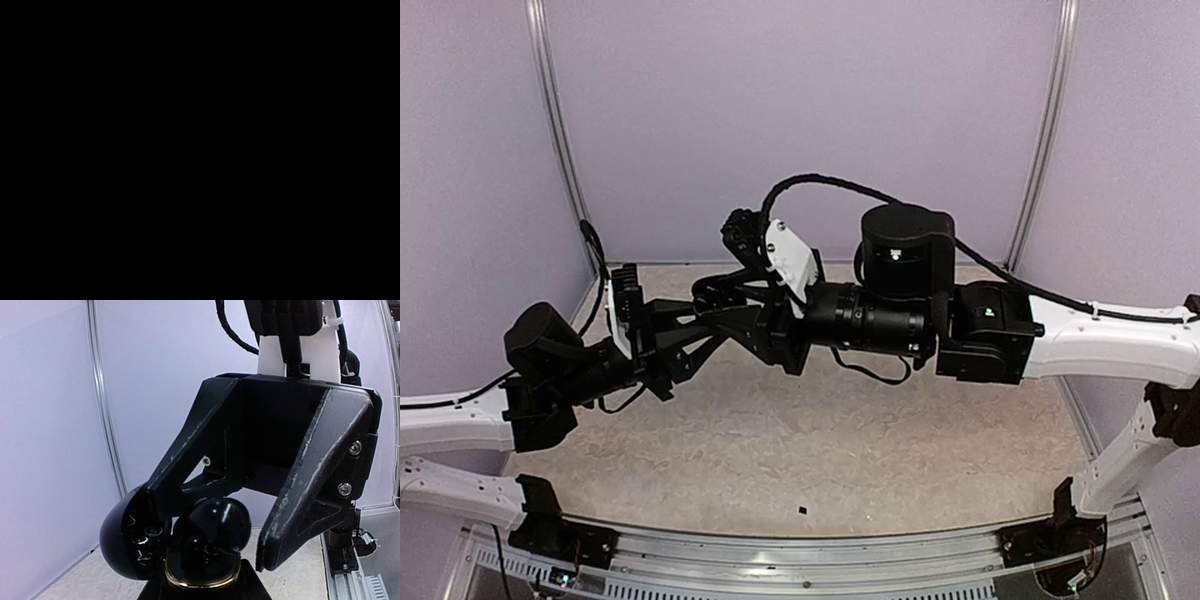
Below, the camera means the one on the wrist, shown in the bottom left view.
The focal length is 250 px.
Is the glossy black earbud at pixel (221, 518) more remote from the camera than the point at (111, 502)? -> no
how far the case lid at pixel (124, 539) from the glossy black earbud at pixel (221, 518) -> 3.9 centimetres
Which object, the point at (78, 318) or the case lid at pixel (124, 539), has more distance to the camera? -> the point at (78, 318)
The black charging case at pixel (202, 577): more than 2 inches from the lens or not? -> yes
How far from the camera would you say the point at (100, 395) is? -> 90.0 centimetres
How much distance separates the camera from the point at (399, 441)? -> 59.8 centimetres
